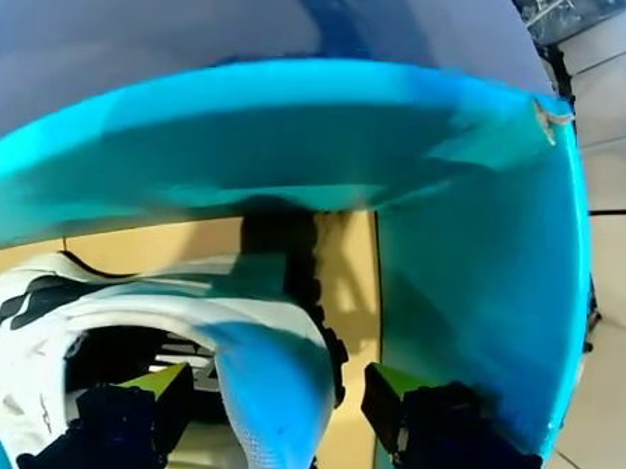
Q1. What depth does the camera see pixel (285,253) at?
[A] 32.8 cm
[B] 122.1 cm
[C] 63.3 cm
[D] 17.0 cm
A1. [D] 17.0 cm

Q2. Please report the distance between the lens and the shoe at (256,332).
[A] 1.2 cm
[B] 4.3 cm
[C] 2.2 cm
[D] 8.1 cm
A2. [D] 8.1 cm

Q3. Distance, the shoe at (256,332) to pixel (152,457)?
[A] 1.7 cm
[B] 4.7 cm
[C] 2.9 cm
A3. [B] 4.7 cm

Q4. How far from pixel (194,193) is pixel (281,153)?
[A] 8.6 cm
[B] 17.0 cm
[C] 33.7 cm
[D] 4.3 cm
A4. [D] 4.3 cm

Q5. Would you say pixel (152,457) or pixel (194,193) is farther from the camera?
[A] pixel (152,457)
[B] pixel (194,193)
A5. [B] pixel (194,193)

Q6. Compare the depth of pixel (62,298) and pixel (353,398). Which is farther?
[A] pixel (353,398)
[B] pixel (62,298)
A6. [A] pixel (353,398)

